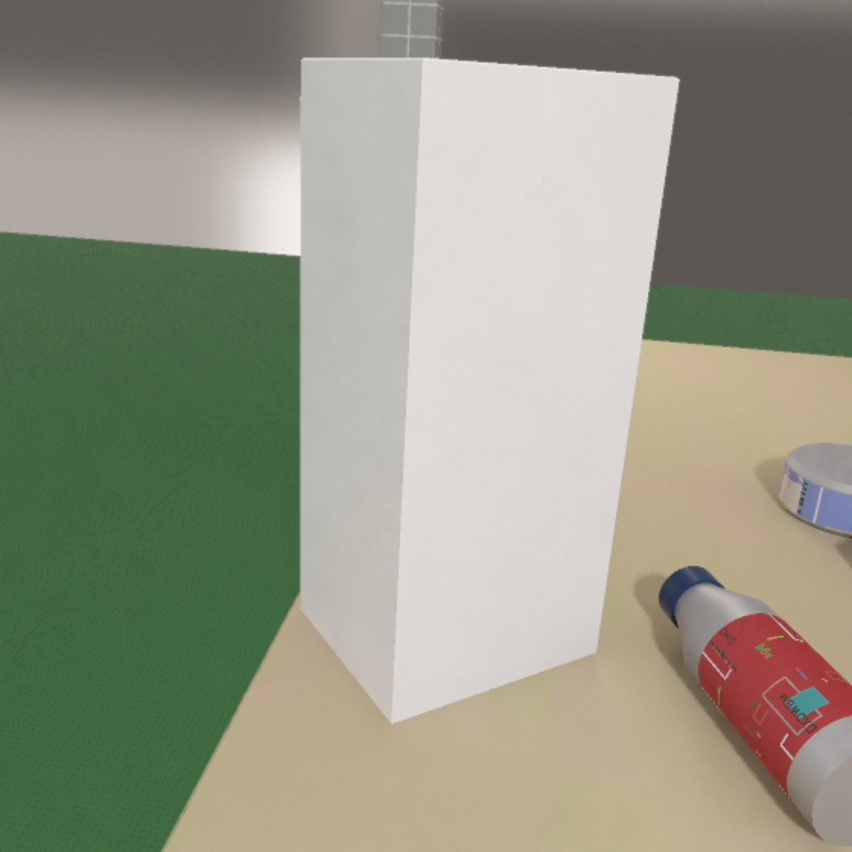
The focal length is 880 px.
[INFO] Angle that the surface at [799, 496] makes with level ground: 90°
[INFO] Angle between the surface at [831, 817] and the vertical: 0°
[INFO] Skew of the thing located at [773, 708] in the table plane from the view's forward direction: 13°
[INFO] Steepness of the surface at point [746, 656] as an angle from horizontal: 43°
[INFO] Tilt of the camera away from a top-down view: 69°
